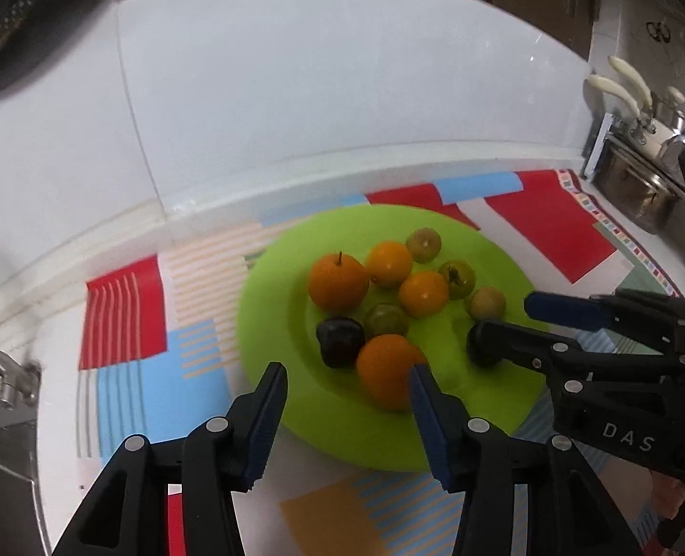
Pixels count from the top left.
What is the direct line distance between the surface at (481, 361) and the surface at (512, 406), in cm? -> Around 3.5 cm
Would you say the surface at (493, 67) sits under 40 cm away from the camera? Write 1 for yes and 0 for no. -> 1
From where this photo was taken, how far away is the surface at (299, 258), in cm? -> Around 22.2 cm
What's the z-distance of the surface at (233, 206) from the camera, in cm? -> Around 24.1 cm
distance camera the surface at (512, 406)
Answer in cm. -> Around 13.7 cm
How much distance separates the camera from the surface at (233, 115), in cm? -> Around 19.9 cm
